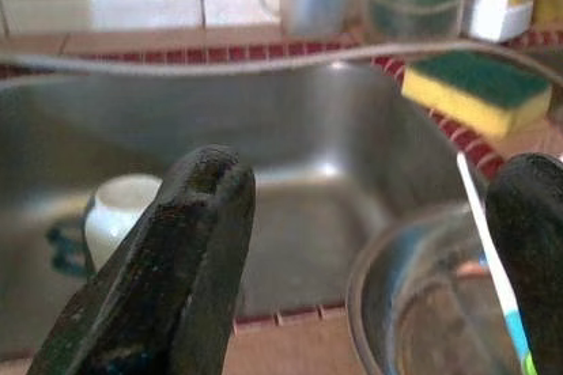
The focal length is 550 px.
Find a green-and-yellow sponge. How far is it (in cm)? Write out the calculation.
Pixel: (494, 97)
Opposite edges: (407, 65), (541, 116)
Span in pixels = sqrt((541 - 407)^2 + (116 - 65)^2) = 143 px
Physical span: about 11.0 cm
Depth = focal length * physical span / span in pixels = 550 * 11.0 / 143 = 42.3 cm
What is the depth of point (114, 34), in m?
0.544
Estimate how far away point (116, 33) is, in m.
0.548
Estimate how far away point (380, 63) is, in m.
0.525
